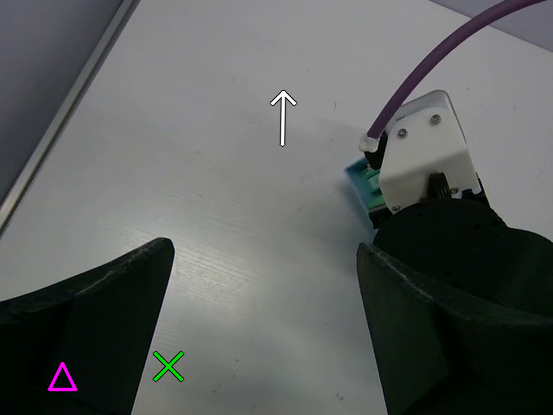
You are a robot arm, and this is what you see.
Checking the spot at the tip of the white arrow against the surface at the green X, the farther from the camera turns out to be the spot at the tip of the white arrow.
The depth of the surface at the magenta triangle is 76 millimeters.
